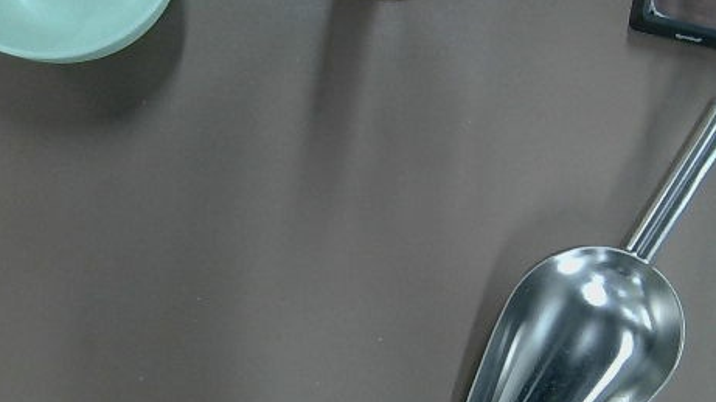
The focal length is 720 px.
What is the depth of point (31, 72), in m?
0.405
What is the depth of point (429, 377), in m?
0.417
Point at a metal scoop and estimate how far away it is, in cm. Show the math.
Position in the image: (584, 346)
Edge pixels: (565, 251), (681, 352)
Size in pixels = √((681 − 565)² + (352 − 251)²) = 154 px
Actual size ≈ 8.3 cm
Depth = focal length × actual size ÷ size in pixels = 720 × 8.3 ÷ 154 = 38.8 cm
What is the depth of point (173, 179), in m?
0.409
